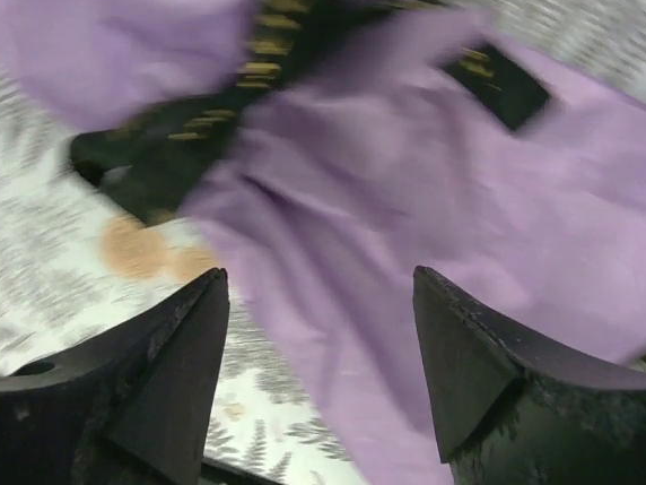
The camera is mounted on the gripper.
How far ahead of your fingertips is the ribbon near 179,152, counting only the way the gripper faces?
approximately 7 centimeters

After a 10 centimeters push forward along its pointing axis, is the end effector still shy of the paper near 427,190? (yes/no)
no

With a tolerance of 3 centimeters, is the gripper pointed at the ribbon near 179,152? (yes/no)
no

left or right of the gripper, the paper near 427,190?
right

